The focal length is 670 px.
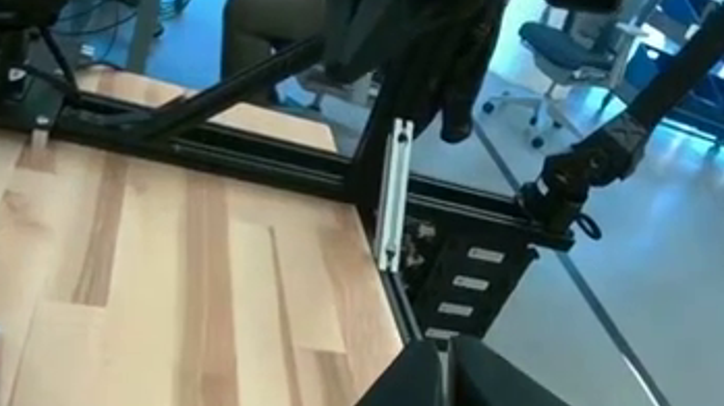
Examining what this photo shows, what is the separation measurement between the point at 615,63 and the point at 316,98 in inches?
75.87

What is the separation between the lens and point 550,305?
2482 millimetres

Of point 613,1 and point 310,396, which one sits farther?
point 310,396

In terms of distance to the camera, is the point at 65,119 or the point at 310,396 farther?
the point at 65,119

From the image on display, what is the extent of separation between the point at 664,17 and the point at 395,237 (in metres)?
4.249

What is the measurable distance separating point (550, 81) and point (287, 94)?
180.3 centimetres

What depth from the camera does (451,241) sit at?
77.5 centimetres

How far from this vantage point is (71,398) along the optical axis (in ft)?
1.307

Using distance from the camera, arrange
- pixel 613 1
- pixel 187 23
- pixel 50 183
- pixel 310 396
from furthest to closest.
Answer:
pixel 187 23 → pixel 50 183 → pixel 310 396 → pixel 613 1

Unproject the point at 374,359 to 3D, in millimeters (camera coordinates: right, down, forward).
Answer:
(10, 124, 524)

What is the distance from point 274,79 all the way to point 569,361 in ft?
6.119

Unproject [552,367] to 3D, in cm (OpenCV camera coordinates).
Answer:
(62.6, 54.1, 214.5)

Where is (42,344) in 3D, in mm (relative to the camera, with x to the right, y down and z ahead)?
(-201, 90, 424)

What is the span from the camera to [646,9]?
406.8 centimetres

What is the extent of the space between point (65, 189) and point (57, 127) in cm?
8.0

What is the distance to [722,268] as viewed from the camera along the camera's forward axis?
340.0cm

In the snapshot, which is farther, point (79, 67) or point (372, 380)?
point (79, 67)

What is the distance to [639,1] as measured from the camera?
3992 mm

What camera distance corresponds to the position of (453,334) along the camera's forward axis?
2.752 ft

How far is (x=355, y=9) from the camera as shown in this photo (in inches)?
9.88

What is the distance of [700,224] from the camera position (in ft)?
12.559

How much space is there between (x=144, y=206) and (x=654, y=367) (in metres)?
2.244

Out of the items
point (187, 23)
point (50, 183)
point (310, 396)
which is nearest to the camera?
point (310, 396)
